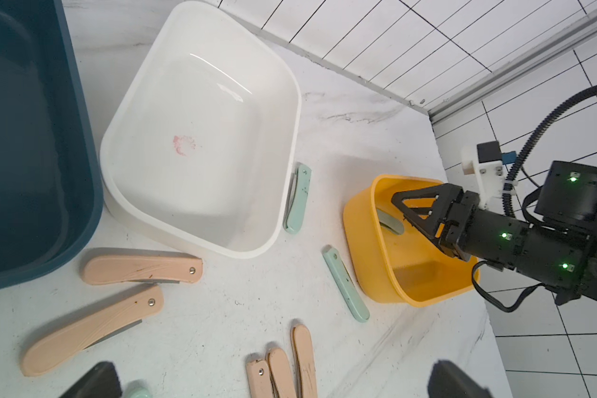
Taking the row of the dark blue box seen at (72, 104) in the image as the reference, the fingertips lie below it.
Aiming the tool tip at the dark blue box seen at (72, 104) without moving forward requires 0.142 meters left and 0.037 meters up.
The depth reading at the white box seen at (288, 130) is 0.363 meters.
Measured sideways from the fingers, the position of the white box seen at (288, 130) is 0.025 meters right.
